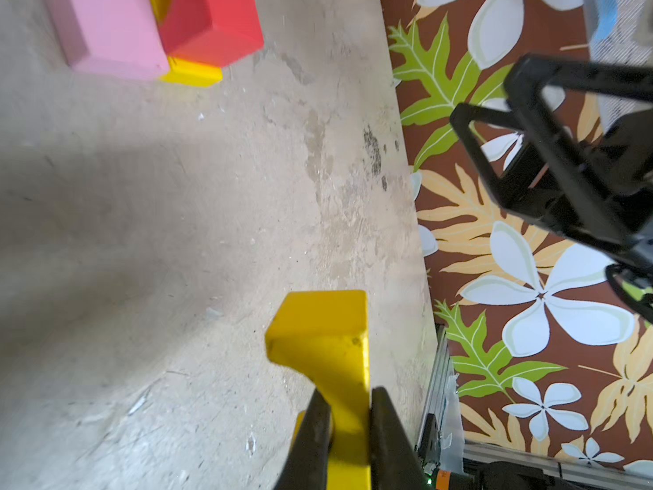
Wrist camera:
> Give me the depth of the pink block at pixel (111, 24). Answer in metres. No need to be exact.
0.11 m.
> Distance of the spot at (144, 470) from the lens (metres)? No need to be exact.
0.12 m.
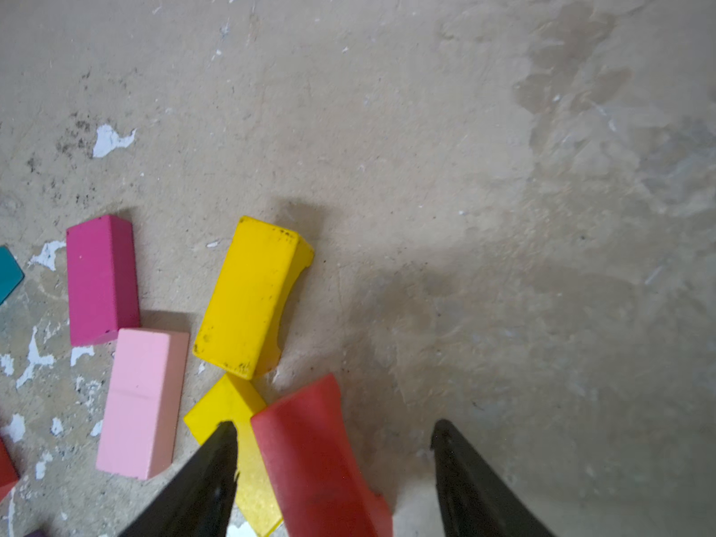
> Give me the depth of the yellow brick at pixel (226, 399). Answer in metres. No need to be exact.
0.13 m.
> Distance of the yellow arch block at pixel (246, 292) from the lens (metres)? No need to be exact.
0.12 m.
